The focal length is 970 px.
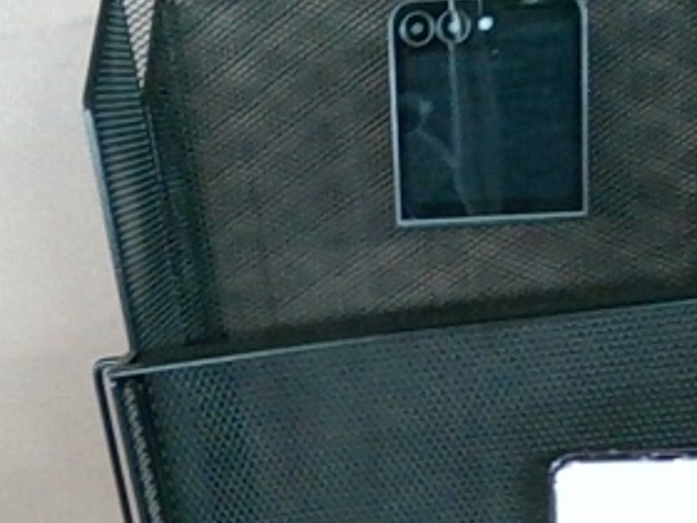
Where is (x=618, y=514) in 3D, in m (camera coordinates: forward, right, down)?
(0.325, 0.093, 0.087)

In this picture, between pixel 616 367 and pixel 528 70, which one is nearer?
pixel 528 70

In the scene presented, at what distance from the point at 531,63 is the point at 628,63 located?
0.097 meters

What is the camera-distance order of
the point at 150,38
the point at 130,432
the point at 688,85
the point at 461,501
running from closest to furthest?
the point at 130,432 → the point at 150,38 → the point at 688,85 → the point at 461,501

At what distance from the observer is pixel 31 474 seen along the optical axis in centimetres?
47.9

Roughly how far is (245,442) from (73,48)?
0.653 feet

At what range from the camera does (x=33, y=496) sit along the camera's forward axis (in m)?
0.481

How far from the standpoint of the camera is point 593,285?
454 millimetres

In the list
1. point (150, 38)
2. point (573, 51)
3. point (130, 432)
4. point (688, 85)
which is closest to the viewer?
point (130, 432)

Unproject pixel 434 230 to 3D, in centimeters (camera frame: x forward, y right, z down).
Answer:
(45.1, 4.0, -1.4)

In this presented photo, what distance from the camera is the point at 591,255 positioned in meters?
0.451

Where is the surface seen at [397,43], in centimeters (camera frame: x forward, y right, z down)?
(36.0, 1.8, -7.9)

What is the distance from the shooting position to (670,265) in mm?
450

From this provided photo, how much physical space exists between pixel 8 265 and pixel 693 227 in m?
0.323

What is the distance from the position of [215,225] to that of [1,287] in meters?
0.110

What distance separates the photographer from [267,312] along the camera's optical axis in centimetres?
46.0

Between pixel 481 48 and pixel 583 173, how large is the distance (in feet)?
0.196

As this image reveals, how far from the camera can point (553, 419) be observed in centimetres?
45.9

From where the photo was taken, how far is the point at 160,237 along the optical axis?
38.3cm

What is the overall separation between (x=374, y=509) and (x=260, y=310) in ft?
0.372

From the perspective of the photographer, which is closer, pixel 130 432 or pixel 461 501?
pixel 130 432

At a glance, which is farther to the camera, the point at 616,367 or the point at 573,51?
the point at 616,367

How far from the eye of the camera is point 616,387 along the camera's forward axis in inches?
17.92
